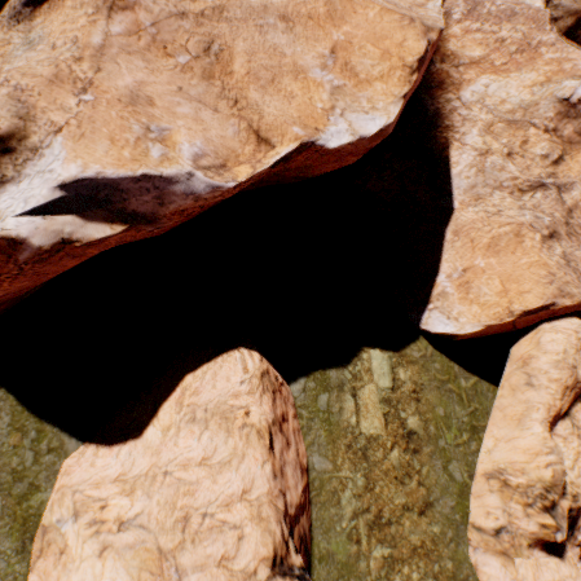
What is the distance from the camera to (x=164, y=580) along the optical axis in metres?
12.3

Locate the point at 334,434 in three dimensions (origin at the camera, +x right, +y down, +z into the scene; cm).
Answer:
(185, 644, 2003)

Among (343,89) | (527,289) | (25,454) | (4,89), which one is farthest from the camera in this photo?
(527,289)

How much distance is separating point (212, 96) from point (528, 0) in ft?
135

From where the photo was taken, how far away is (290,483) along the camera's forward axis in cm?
1642

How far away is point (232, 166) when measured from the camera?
602 inches

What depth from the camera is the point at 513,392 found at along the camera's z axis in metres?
23.9

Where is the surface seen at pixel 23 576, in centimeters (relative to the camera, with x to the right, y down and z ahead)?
(-808, 854, 1248)

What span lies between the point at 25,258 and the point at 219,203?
39.3 ft

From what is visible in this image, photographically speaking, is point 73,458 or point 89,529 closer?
point 89,529

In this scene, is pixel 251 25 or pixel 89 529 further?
pixel 251 25

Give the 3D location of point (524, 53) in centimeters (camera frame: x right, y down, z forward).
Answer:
(1803, -1861, 3295)

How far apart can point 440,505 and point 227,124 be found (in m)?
19.9

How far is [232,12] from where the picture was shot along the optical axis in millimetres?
19008

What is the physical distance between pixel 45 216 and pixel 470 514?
2287cm

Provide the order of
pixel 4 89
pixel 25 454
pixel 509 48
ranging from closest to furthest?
pixel 4 89 → pixel 25 454 → pixel 509 48

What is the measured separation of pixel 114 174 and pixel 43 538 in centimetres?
1160

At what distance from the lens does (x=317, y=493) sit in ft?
60.8

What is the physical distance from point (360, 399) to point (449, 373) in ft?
22.6

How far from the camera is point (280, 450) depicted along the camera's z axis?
16.5 m

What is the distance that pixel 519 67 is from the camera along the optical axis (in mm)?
32817

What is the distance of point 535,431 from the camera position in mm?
22381

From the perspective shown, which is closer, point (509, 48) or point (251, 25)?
point (251, 25)
